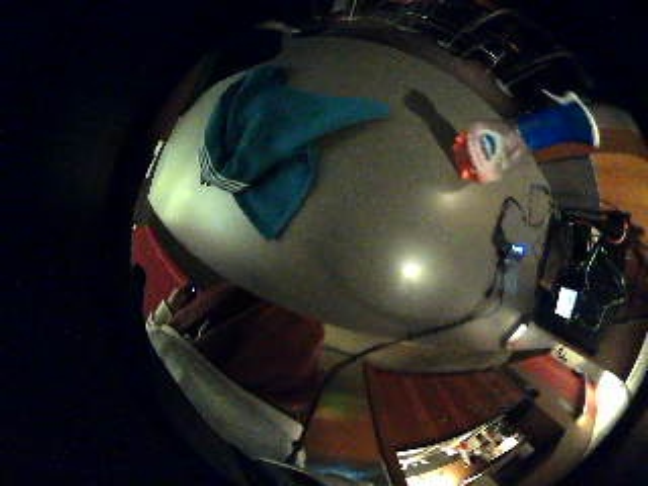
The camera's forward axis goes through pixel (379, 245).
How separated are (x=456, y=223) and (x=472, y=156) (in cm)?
12.6

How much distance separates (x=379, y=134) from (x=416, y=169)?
0.089 m

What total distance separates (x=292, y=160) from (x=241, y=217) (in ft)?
0.435

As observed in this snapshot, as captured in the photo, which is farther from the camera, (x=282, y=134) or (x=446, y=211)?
(x=446, y=211)

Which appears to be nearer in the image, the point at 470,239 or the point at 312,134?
the point at 312,134

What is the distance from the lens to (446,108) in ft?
0.867

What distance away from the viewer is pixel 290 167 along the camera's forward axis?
8.54 inches

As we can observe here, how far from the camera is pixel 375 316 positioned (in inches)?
10.75

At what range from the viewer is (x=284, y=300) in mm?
243

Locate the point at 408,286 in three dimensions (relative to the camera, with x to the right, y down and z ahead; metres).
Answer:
(0.048, 0.071, 0.278)

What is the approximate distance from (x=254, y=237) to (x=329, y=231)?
135 millimetres

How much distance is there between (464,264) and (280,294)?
1.122 feet

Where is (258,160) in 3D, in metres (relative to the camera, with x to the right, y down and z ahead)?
(-0.182, -0.126, 0.183)

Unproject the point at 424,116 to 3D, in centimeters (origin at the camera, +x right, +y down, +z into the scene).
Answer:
(8.8, -25.6, 25.7)

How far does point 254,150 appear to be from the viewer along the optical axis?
0.588 feet

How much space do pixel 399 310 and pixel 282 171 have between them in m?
0.307

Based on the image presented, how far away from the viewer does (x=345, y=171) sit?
0.801 ft

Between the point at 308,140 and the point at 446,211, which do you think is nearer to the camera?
the point at 308,140

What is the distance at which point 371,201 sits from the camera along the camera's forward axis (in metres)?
0.255

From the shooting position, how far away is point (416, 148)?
0.857 feet

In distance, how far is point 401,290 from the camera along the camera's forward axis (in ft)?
0.908
